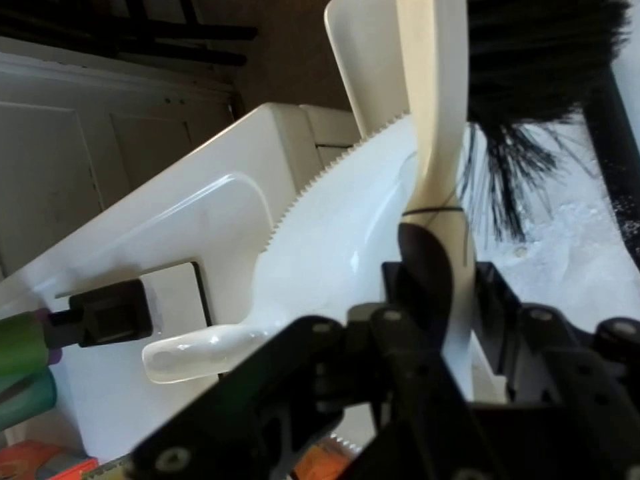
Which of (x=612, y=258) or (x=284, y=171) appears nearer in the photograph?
(x=612, y=258)

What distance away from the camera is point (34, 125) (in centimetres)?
119.1

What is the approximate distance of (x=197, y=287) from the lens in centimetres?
44.9

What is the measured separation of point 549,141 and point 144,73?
1.35 m

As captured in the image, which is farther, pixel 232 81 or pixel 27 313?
pixel 232 81

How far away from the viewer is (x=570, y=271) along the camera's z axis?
24.5 centimetres

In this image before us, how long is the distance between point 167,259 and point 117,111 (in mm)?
1035

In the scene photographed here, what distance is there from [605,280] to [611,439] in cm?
18.8

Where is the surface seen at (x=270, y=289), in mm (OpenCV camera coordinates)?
(-29, 29, 294)

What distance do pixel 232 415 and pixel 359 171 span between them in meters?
0.20

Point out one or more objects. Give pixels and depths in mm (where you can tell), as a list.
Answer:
- white dustpan (330, 247): 308 mm
- white hand broom (434, 134)

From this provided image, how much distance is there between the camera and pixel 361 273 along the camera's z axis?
0.32m

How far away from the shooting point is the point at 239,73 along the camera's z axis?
1.58 metres

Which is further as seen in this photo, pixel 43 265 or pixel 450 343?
pixel 43 265

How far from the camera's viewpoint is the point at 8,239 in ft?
3.54

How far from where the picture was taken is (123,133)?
1.36m

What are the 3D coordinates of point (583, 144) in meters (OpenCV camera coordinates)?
(0.131, -0.048, 0.236)

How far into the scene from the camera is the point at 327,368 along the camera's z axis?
0.11m
